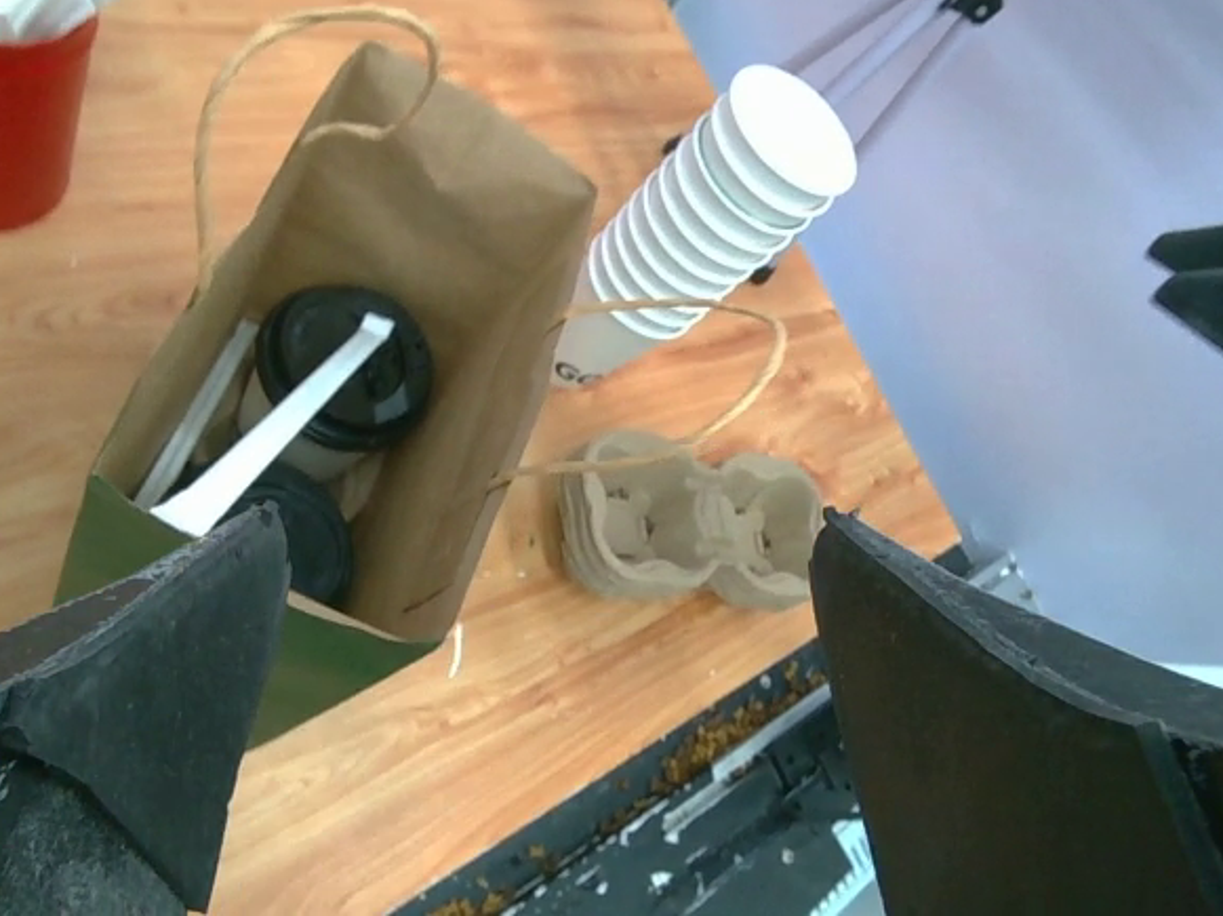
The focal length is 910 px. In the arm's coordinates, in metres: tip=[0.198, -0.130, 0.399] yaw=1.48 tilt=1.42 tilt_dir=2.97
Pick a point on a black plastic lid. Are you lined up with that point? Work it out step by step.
Black plastic lid: pixel (375, 409)
Spot straight below the gripper: (158, 790)
Gap right in the image ≈ 0.045 m
Gap up in the image ≈ 0.162 m
Image right, in the arm's axes = (cos(yaw), sin(yaw)) = (cos(1.48), sin(1.48)) = (0.091, 0.996)
Image up, in the arm's axes = (-sin(yaw), cos(yaw)) = (-0.996, 0.091)
Move = gap right × image right + gap up × image up = 0.045 × (0.091, 0.996) + 0.162 × (-0.996, 0.091) = (-0.157, 0.060) m
Target = tip + move = (0.198, -0.130) + (-0.157, 0.060) = (0.041, -0.070) m
Length of the move = √((-0.157)² + 0.060²) = 0.168 m
Lined up (within 0.02 m)? 0.168 ≥ 0.02, so no
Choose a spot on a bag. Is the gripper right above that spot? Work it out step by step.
Bag: pixel (426, 205)
Spot straight below the gripper: (158, 790)
Gap right in the image ≈ 0.034 m
Gap up in the image ≈ 0.231 m
Image right, in the arm's axes = (cos(yaw), sin(yaw)) = (cos(1.48), sin(1.48)) = (0.091, 0.996)
Image up, in the arm's axes = (-sin(yaw), cos(yaw)) = (-0.996, 0.091)
Move = gap right × image right + gap up × image up = 0.034 × (0.091, 0.996) + 0.231 × (-0.996, 0.091) = (-0.227, 0.055) m
Target = tip + move = (0.198, -0.130) + (-0.227, 0.055) = (-0.029, -0.075) m
Length of the move = √((-0.227)² + 0.055²) = 0.234 m
Lined up (within 0.02 m)? 0.234 ≥ 0.02, so no
